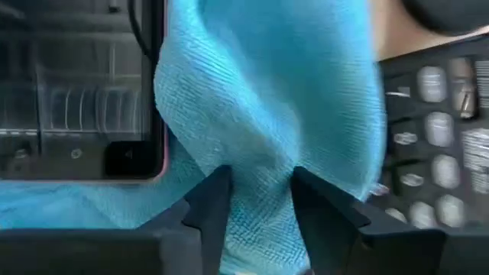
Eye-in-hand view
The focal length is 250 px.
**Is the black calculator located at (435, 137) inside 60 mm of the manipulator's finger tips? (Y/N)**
N

